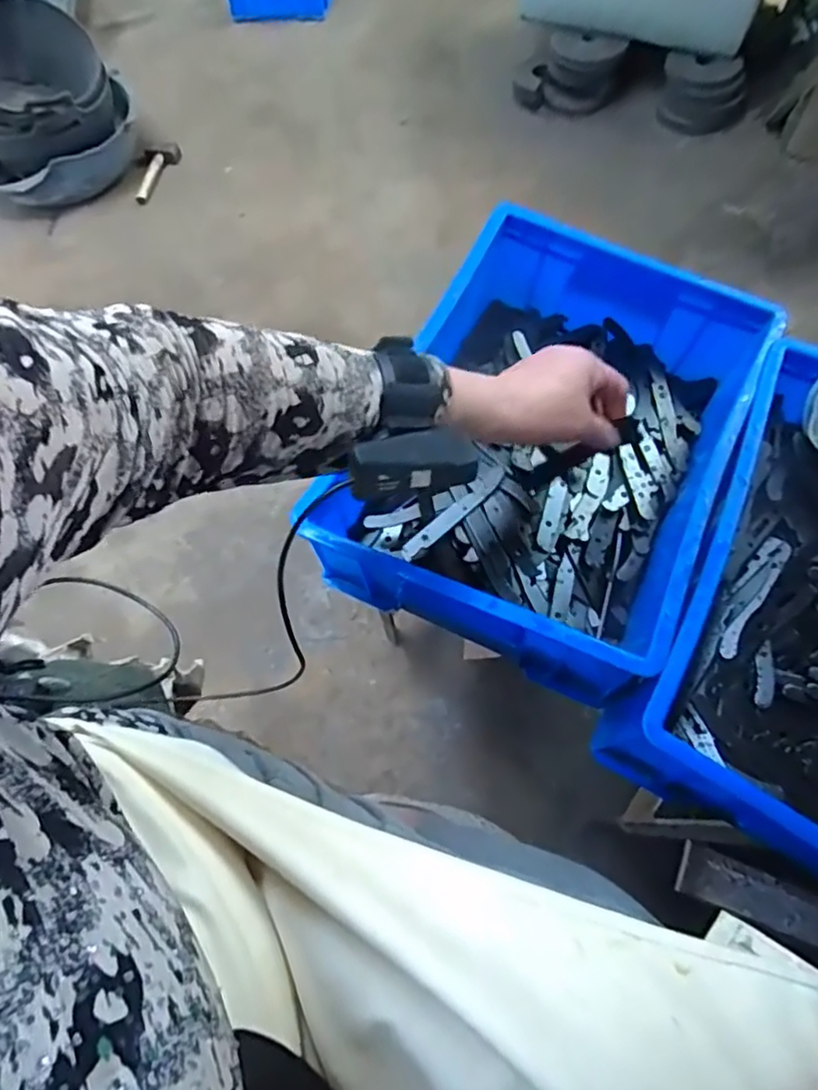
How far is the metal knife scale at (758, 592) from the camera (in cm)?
54.2
